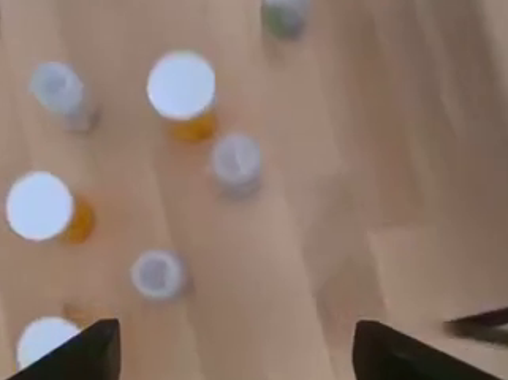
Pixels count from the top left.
Operator: Is the white cap seen at (181, 79) beyond where the jaws end up after a 60 centimetres advance along their pointing direction? (yes/no)
Robot: No
Operator: Is the small white-capped bottle seen at (57, 89) beyond where the jaws end up after a 60 centimetres advance along their pointing direction? (yes/no)
Robot: No
Operator: Please report the up or down distance, in the wrist camera image, between the gripper's pointing line and the small white-capped bottle seen at (57, 89).
Robot: 3.8 centimetres up
Operator: Work out how far left or right the small white-capped bottle seen at (57, 89) is from the claw.
Robot: 9.8 centimetres to the left
Operator: With depth held fixed, what translation aligns the gripper with the white cap seen at (181, 79)?
Robot: 1.4 centimetres to the left / 4.5 centimetres up
